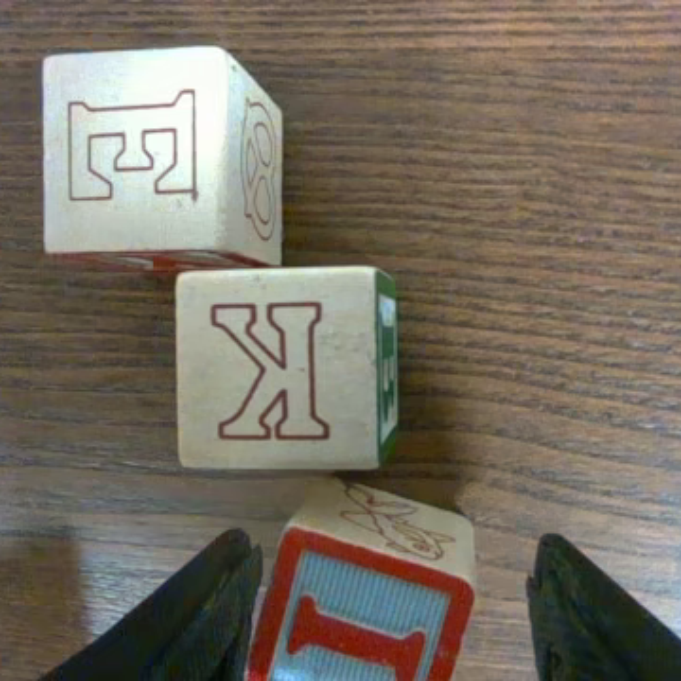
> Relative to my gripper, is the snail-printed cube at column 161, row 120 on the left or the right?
left
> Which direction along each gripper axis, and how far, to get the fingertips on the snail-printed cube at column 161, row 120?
left: 34 mm, up: 63 mm and forward: 25 mm
